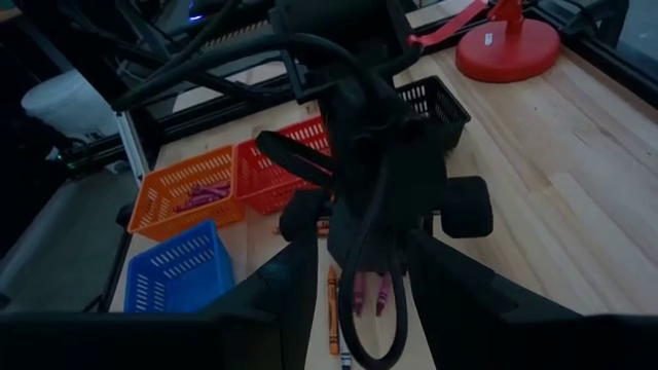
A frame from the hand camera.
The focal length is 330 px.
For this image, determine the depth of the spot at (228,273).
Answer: The spot at (228,273) sits about 38.3 cm away.
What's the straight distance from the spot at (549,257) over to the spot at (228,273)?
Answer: Around 33.6 cm.
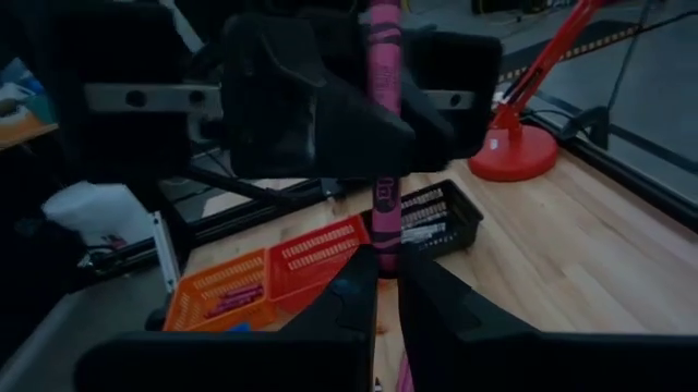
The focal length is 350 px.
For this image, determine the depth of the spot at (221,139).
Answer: The spot at (221,139) sits about 14.6 cm away.
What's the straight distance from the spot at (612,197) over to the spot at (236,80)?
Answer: Around 55.2 cm.
